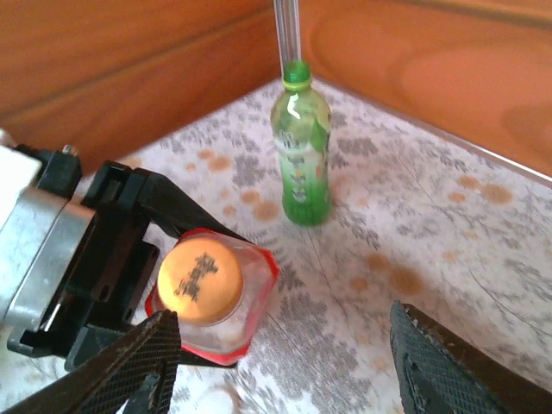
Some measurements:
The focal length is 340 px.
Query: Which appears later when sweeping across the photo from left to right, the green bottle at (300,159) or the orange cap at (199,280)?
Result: The green bottle.
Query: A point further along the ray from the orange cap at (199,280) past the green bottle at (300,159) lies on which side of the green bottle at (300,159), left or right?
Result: Right.
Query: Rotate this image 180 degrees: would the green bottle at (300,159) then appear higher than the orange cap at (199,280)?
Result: No.
